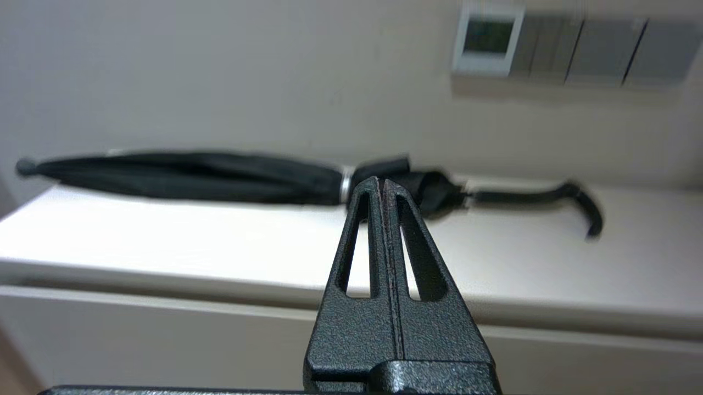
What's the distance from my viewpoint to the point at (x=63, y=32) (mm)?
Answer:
545 millimetres
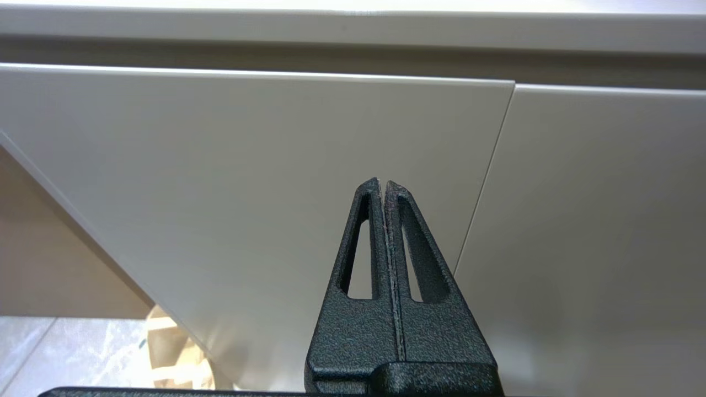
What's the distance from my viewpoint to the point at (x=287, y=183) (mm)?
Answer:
402 millimetres
